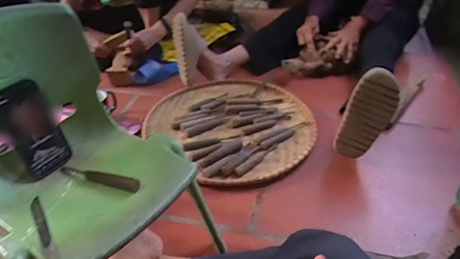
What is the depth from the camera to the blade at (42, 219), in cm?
58.3
